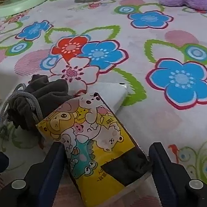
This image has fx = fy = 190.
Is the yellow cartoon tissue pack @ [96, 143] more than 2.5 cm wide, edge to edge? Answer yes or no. Yes.
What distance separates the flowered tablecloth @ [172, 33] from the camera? Approximately 28.3 cm.
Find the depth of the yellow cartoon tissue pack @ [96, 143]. Approximately 11.5 cm.
